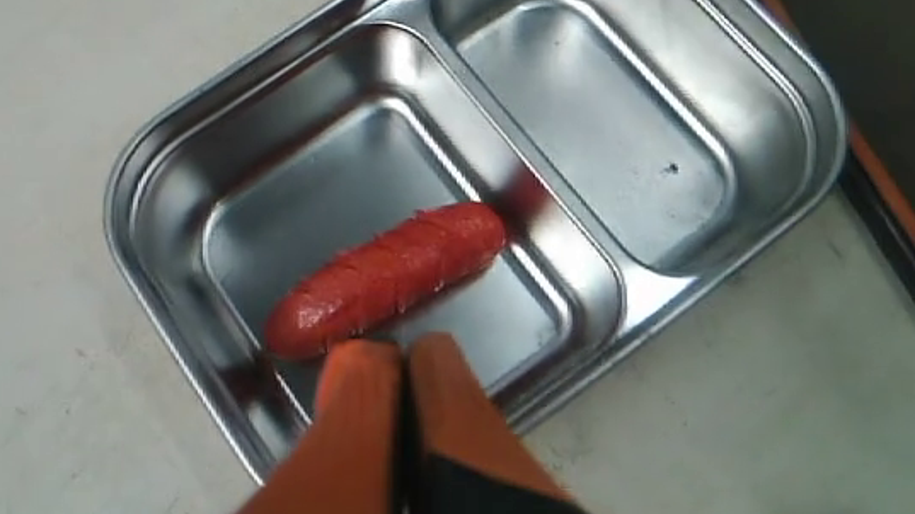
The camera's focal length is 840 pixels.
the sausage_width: 1.2 inches
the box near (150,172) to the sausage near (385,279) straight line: 3.5 inches
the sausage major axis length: 3.8 inches
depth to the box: 11.0 inches
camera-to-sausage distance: 11.7 inches
